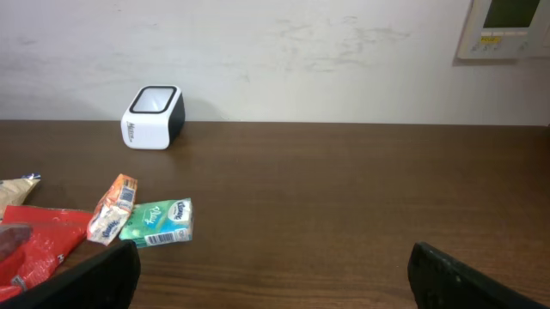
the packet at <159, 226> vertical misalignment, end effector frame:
down: 132mm
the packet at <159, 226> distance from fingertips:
255mm
